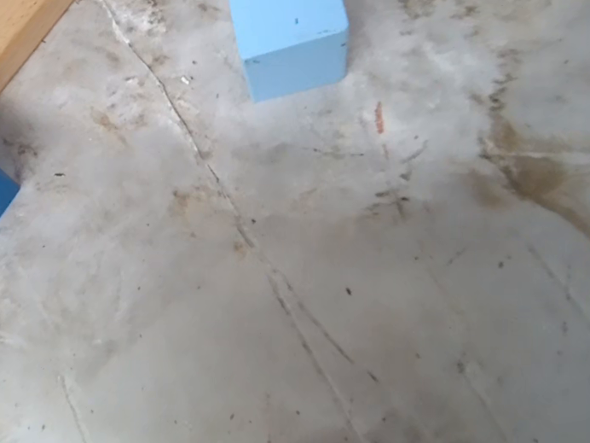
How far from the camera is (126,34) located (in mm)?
192

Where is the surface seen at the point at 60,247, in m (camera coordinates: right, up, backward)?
(-0.077, -0.008, -0.178)

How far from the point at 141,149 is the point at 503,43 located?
111mm

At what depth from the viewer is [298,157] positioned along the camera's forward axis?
0.181 metres

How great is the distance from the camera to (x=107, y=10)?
0.637ft

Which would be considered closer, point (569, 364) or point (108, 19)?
point (569, 364)

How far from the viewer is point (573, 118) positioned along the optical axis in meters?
0.181

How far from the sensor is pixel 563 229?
0.575ft

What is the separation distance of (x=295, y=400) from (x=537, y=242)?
7.5cm

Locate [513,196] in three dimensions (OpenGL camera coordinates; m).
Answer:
(0.056, 0.007, -0.177)

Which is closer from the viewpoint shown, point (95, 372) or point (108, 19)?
point (95, 372)

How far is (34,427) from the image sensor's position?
0.549 feet

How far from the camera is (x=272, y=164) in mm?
181

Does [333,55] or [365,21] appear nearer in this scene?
[333,55]

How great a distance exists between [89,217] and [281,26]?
82 mm

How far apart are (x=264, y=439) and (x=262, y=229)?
0.055 metres

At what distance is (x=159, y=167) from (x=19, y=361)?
0.242ft

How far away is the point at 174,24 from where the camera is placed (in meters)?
0.191

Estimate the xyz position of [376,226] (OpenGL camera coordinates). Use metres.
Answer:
(0.021, -0.001, -0.177)

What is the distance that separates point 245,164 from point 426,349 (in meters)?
0.069

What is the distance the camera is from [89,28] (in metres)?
0.193
